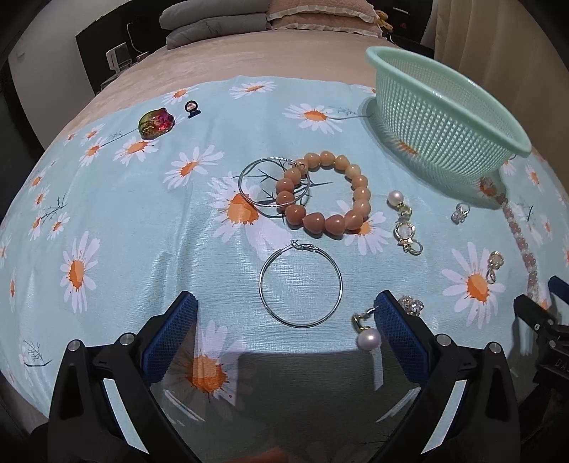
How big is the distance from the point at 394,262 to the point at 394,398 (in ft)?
0.264

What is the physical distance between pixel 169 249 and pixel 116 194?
98 mm

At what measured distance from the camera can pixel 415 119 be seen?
141 mm

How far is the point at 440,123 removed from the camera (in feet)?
0.389

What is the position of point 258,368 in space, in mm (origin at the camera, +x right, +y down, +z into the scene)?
(-12, 68, 93)

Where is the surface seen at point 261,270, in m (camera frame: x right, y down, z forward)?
(-0.012, 0.021, 0.116)

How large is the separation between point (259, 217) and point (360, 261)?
65 mm

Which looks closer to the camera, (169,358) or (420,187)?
(169,358)

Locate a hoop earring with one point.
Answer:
(300, 285)

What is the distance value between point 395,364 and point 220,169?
172mm

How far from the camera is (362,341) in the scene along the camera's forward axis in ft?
0.319

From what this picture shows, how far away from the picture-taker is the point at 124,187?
6.29 inches

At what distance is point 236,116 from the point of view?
0.199 metres

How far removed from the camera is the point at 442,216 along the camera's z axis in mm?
136

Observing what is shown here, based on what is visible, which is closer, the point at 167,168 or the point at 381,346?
the point at 381,346

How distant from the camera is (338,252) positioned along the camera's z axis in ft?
0.402

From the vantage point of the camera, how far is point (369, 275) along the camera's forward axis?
115mm

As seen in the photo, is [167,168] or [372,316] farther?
[167,168]
